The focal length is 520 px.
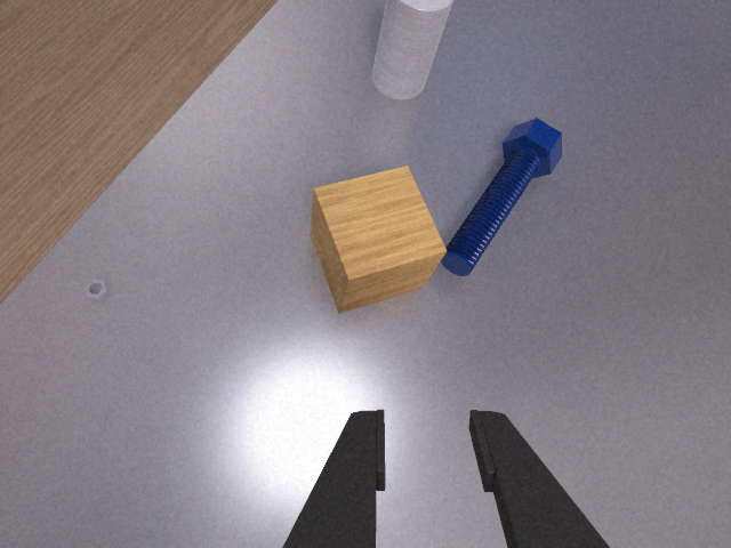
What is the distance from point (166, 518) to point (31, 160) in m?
1.30

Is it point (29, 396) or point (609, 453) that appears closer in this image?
point (29, 396)

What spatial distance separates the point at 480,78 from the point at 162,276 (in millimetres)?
253

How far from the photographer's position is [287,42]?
0.36m

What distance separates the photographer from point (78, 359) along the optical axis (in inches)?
10.33

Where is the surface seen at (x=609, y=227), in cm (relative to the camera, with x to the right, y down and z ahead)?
(15.7, -3.0, 33.7)

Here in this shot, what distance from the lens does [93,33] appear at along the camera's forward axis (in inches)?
56.36

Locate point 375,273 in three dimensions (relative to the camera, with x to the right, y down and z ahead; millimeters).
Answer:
(5, 0, 248)

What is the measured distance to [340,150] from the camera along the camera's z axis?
0.33 m

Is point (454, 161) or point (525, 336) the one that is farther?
point (454, 161)

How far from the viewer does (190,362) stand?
0.883 ft

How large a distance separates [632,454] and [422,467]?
0.12 metres

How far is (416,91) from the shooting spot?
0.35 meters

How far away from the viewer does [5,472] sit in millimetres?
239

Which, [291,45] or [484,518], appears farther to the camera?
[291,45]

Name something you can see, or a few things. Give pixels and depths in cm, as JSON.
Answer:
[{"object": "cylinder", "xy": [408, 46], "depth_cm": 31.1}, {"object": "bolt", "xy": [523, 161], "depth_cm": 31.7}, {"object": "block", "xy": [374, 238], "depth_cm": 25.3}]

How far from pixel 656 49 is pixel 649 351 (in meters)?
0.25

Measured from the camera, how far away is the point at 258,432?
261mm
